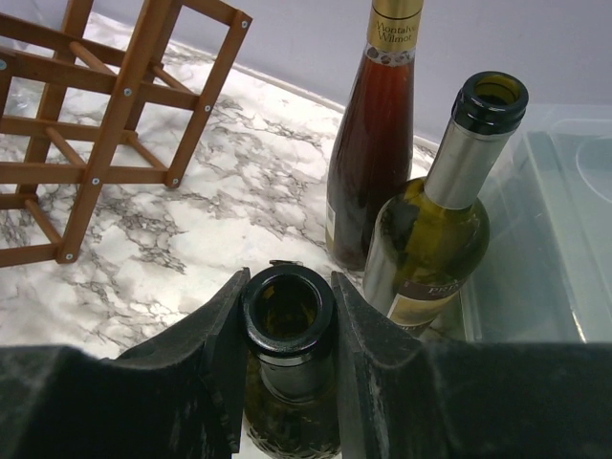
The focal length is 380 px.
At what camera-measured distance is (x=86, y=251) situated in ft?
1.503

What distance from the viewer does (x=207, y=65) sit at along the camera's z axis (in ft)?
2.100

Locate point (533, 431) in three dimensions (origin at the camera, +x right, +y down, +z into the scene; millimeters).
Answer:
(18, 16, 29)

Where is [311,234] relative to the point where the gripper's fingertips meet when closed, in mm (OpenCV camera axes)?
(9, -16, 312)

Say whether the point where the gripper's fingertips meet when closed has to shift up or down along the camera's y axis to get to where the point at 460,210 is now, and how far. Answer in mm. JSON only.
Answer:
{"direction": "up", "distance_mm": 32}

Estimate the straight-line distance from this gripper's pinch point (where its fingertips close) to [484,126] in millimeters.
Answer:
104

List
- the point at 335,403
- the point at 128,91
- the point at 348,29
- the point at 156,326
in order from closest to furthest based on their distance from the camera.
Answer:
1. the point at 335,403
2. the point at 128,91
3. the point at 156,326
4. the point at 348,29

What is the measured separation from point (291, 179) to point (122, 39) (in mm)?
465

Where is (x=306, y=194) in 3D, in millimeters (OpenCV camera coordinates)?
(-3, -49, 493)

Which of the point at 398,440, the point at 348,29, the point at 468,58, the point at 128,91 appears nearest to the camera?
the point at 398,440

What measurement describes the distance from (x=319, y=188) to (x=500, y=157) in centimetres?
24.9

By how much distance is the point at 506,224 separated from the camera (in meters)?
0.271

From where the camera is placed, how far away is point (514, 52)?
402 mm

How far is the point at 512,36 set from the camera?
39.2cm

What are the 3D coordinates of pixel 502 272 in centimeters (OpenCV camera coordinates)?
(14.0, 2.9, 27.0)

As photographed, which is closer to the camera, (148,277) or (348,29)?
(148,277)

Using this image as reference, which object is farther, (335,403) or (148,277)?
(148,277)

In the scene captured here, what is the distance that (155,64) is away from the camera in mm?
449

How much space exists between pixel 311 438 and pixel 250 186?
0.373 m

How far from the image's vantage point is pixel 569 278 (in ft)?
0.663

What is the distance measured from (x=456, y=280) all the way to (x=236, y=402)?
0.182 meters

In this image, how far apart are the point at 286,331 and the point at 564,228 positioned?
0.183m

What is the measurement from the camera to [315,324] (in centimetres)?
11.3

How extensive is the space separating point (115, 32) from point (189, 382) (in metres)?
0.827

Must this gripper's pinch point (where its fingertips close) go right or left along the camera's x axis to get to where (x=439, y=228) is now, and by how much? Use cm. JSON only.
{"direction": "right", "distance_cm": 8.3}

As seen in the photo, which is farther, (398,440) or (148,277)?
(148,277)

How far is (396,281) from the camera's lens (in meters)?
0.260
